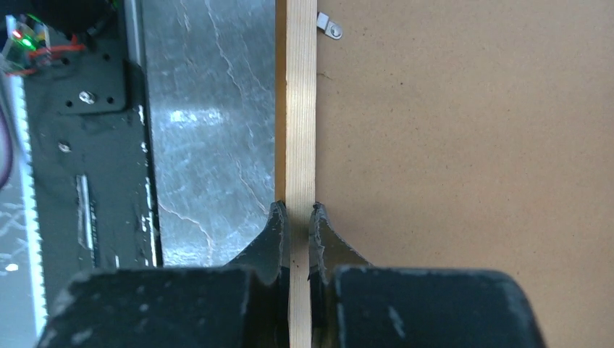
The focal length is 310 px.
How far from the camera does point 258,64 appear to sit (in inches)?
11.46

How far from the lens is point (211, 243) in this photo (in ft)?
0.982

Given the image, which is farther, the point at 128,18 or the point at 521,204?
the point at 128,18

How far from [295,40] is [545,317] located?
0.247 metres

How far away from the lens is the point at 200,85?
11.61 inches

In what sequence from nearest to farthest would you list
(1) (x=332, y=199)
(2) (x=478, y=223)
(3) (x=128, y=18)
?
(1) (x=332, y=199), (2) (x=478, y=223), (3) (x=128, y=18)

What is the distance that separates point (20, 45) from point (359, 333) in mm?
402

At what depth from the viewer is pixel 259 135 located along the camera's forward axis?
29.3 centimetres

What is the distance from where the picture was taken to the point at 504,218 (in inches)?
7.55

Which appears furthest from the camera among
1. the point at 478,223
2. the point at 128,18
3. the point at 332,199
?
the point at 128,18

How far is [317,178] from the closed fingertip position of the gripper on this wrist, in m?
0.023

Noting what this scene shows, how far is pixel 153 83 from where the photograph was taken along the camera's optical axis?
0.975ft

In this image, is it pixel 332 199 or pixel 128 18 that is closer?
pixel 332 199

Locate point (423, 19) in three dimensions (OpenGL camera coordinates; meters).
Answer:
(0.065, 0.086, -0.171)

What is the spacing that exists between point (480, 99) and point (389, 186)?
0.237 ft

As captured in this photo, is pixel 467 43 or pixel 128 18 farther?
pixel 128 18

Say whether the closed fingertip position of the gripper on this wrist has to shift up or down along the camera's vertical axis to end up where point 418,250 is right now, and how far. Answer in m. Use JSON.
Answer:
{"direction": "down", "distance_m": 0.027}

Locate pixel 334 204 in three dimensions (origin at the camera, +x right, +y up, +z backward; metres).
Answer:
(0.015, -0.016, -0.169)

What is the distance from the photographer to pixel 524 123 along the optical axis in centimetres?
18.1

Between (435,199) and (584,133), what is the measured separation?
100 mm

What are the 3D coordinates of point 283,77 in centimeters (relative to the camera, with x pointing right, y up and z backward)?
(-1.0, 4.5, -14.5)

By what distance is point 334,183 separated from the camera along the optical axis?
0.548 feet

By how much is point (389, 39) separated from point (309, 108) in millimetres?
65

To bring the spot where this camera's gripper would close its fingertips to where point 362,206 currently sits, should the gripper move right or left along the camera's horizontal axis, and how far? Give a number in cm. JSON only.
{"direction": "right", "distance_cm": 3.3}

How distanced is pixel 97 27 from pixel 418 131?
30.0 centimetres

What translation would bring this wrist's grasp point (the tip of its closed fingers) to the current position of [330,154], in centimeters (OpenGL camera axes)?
(1.5, 2.7, -1.5)

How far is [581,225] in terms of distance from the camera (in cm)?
20.1
